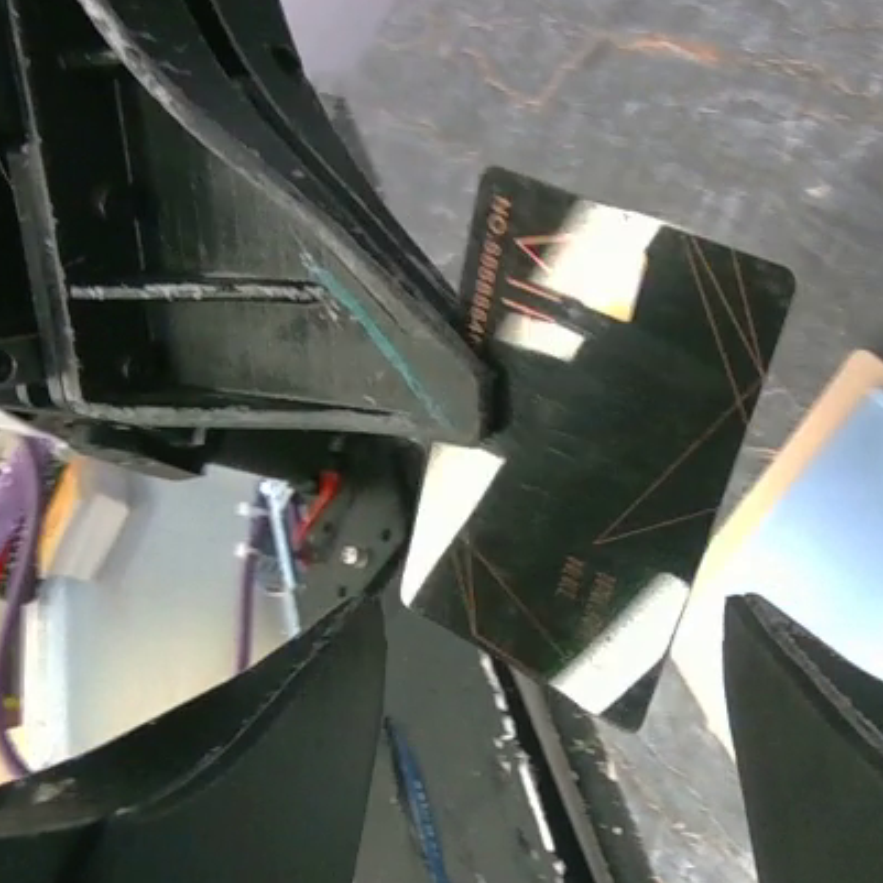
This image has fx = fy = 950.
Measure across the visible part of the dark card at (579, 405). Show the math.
Actual span: about 7.9 cm
Edges: (492, 652), (646, 216)
Span in the image = sqrt((646 - 492)^2 + (652 - 216)^2) = 462 px
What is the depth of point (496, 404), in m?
0.16
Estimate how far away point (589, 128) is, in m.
0.38
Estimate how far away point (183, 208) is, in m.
0.17
